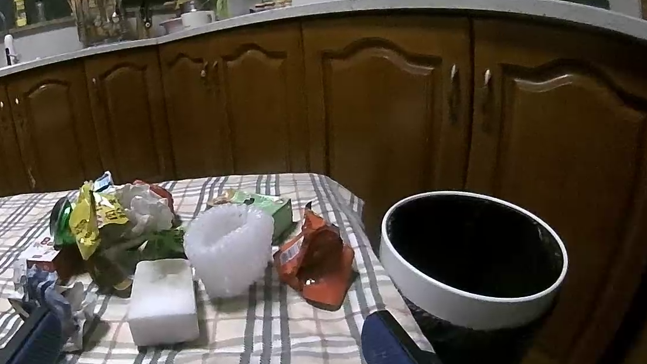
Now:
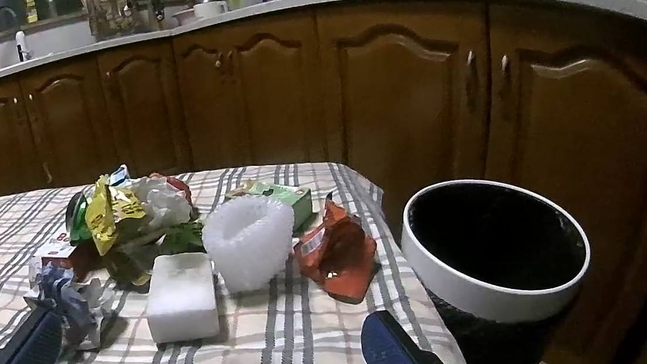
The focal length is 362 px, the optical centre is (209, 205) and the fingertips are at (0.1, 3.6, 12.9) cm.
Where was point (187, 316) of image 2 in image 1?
[167, 320]
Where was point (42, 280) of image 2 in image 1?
[27, 282]
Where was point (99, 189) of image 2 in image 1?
[84, 194]
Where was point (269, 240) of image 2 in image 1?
[249, 248]
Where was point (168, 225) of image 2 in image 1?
[150, 232]
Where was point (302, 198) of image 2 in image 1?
[282, 208]
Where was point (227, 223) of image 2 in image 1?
[207, 230]
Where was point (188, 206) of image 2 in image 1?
[170, 213]
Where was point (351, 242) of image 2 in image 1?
[329, 251]
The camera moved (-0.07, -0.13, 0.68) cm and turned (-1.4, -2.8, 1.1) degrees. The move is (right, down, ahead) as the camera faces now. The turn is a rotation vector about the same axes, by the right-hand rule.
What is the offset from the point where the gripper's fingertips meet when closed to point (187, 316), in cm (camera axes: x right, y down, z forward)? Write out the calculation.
Match in image 1: (167, 320)
Lens distortion: small
Without the rotation = (167, 320) rotated by (1.4, 2.8, -1.1) degrees = (187, 310)
Shift in y = 310 - 316 = -6 px, too small to triangulate
Depth ≈ 23.7 cm
Right of the camera ≈ -1.5 cm
Down from the camera ≈ 7.5 cm
From the fingertips = (right, down, depth) - fingertips = (-1.5, 7.5, 23.7) - (0.1, 3.6, 12.9) = (-1.6, 3.9, 10.8) cm
If I closed now, would that point be between the fingertips? no
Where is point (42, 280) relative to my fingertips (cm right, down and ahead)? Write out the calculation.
Match in image 1: (27, 282)
Lens distortion: too large to triangulate
Depth ≈ 24.1 cm
Right of the camera ≈ -12.3 cm
Down from the camera ≈ 5.5 cm
From the fingertips = (right, down, depth) - fingertips = (-12.3, 5.5, 24.1) - (0.1, 3.6, 12.9) = (-12.4, 1.9, 11.2) cm
If I closed now, would that point be between the fingertips? no
